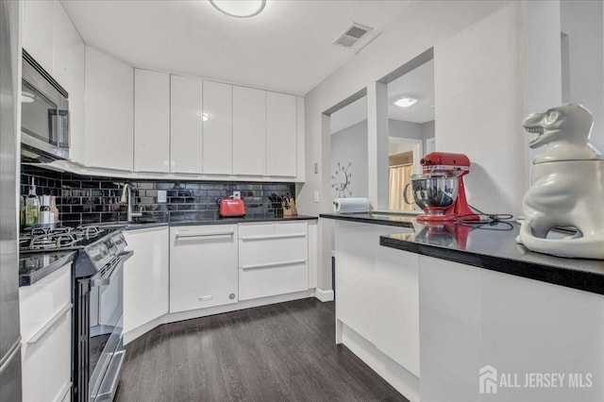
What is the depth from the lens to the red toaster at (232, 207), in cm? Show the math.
Edges: (219, 207), (245, 207)
Physical size across the line of sight ≈ 29.0 cm
Size in the image = 245 - 219 = 26 px
Focal length ≈ 280 px
Distance from the camera = focal length × physical size / size in the image = 280 × 29.0 / 26 = 312.3 cm
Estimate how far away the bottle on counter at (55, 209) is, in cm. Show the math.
Edges: (51, 195), (57, 223)
Physical size across the line of sight ≈ 20.0 cm
Size in the image = √((57 - 51)² + (223 - 195)²) = 29 px
Distance from the camera = focal length × physical size / size in the image = 280 × 20.0 / 29 = 193.1 cm
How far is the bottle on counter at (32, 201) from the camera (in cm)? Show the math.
Edges: (32, 177), (32, 226)
Physical size across the line of sight ≈ 30.3 cm
Size in the image = 226 - 177 = 49 px
Distance from the camera = focal length × physical size / size in the image = 280 × 30.3 / 49 = 173.1 cm
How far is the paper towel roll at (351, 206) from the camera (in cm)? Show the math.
Edges: (333, 205), (370, 205)
Physical size across the line of sight ≈ 28.2 cm
Size in the image = 370 - 333 = 37 px
Distance from the camera = focal length × physical size / size in the image = 280 × 28.2 / 37 = 213.4 cm
